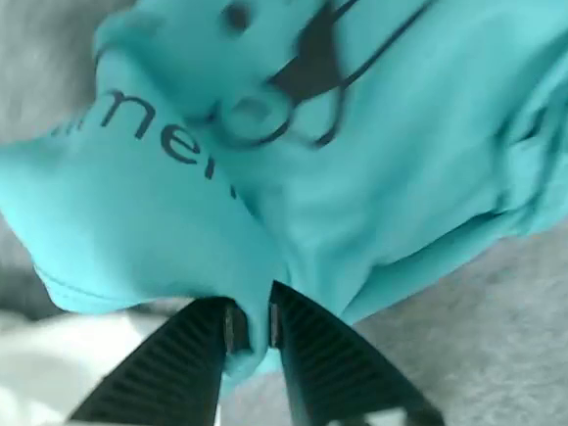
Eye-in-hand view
- farther from viewpoint the spot at pixel x=219, y=251 vs the spot at pixel x=380, y=204: the spot at pixel x=380, y=204
- the spot at pixel x=535, y=379 distance from the spot at pixel x=411, y=264: 0.119 metres
- dist the spot at pixel x=380, y=204 to the spot at pixel x=219, y=251: 0.066 metres
- the spot at pixel x=535, y=379 or the spot at pixel x=265, y=229 in front: the spot at pixel x=265, y=229
- Euclidean the spot at pixel x=178, y=23–the spot at pixel x=153, y=102: 0.028 metres
- the spot at pixel x=178, y=23 depth (from camera): 0.129 metres
- closer to camera (the spot at pixel x=411, y=264 vs the spot at pixel x=153, y=102): the spot at pixel x=153, y=102
